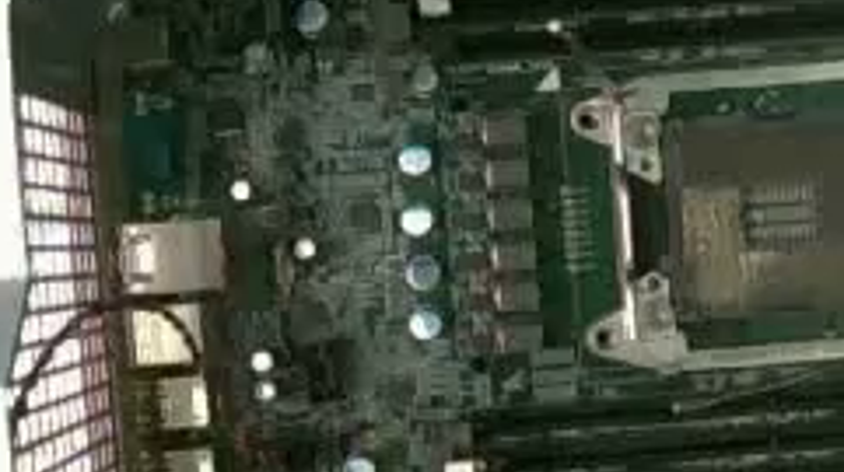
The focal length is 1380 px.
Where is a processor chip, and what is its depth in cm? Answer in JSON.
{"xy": [782, 201], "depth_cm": 35.3}
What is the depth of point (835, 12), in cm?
35.3
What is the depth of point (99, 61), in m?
0.317
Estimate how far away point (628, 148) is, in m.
0.351
